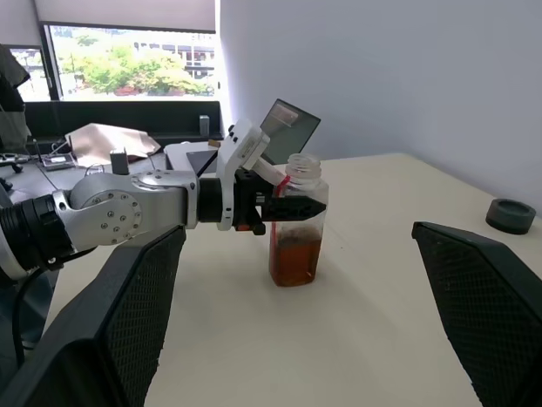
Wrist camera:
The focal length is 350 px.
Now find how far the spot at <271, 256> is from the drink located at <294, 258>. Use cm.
Roughly 3.0 centimetres.

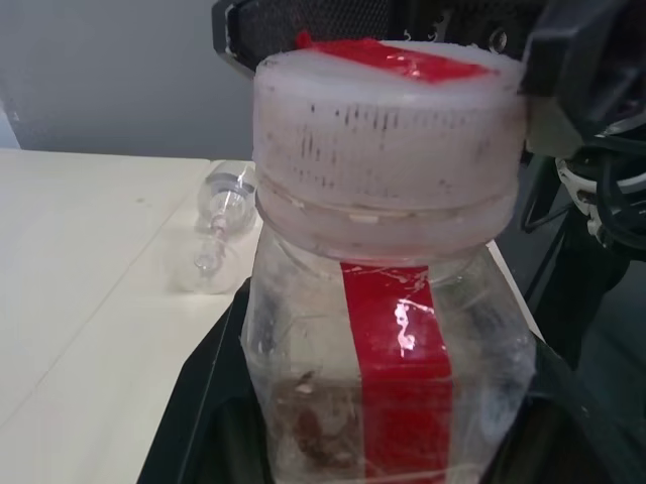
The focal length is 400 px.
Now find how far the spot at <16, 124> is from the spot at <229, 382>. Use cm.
Roughly 85.7 centimetres.

